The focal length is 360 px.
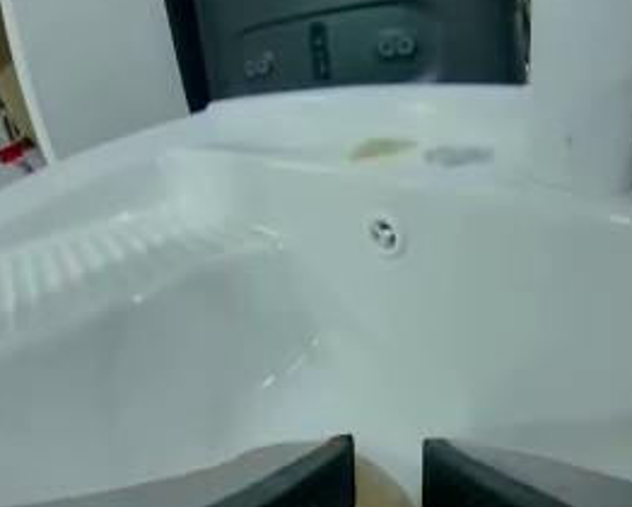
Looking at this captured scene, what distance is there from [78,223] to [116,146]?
0.360 feet

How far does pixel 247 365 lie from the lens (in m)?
0.255

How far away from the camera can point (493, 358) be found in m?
0.161

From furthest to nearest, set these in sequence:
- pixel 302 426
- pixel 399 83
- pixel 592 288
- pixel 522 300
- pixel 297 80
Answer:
pixel 297 80
pixel 399 83
pixel 302 426
pixel 522 300
pixel 592 288

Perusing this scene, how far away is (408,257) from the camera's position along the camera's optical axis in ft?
0.609

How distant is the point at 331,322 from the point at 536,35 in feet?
0.672

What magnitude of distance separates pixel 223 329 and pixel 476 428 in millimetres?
173

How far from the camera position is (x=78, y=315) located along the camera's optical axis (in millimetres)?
212

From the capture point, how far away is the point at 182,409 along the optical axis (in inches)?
9.29

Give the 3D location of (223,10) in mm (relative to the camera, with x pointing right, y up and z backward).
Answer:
(-172, 413, -571)

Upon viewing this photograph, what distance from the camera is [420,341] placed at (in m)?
0.194

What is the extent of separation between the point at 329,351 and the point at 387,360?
52mm

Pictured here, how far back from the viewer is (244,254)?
0.849ft

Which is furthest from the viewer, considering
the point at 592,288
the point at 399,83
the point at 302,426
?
the point at 399,83

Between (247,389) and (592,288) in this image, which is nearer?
(592,288)

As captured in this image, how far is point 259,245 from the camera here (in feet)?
0.872

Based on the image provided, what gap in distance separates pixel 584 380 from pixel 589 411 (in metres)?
0.017

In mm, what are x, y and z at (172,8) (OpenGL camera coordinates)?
(-298, 477, -645)

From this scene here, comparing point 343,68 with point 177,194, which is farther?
point 343,68

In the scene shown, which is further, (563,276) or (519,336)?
(519,336)

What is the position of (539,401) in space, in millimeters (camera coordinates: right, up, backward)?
(104, -72, -146)

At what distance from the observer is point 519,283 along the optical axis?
0.142 m

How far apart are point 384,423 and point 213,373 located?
4.71 inches
